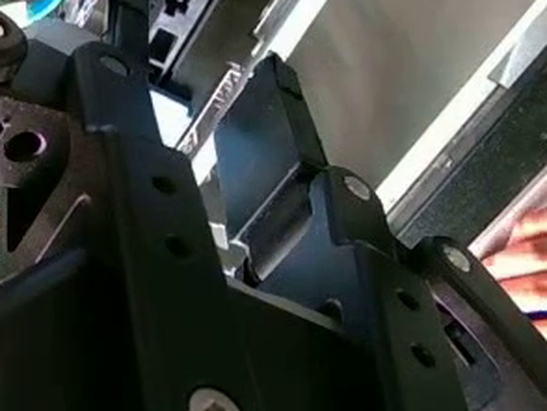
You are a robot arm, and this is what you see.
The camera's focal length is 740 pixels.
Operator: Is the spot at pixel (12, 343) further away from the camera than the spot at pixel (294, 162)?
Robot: No.
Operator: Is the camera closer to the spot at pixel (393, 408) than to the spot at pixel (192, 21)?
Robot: Yes.
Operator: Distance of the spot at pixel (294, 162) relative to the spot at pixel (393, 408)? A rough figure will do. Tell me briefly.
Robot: The spot at pixel (393, 408) and the spot at pixel (294, 162) are 5 cm apart.
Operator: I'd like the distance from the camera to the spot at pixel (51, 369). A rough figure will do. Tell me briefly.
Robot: The depth of the spot at pixel (51, 369) is 7 cm.
